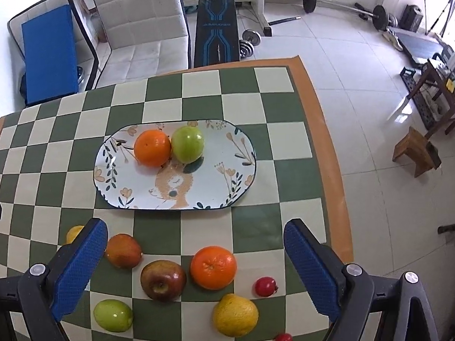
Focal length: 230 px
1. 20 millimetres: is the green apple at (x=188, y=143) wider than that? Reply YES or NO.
YES
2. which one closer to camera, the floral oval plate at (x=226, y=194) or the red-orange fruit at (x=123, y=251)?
the red-orange fruit
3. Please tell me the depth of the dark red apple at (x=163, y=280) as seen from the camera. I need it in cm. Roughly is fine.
26 centimetres
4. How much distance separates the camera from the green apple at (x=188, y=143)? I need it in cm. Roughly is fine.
35 centimetres
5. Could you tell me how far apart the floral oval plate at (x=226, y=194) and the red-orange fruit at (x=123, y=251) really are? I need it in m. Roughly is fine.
0.17 metres
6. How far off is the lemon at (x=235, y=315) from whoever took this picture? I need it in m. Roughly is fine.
0.23 metres
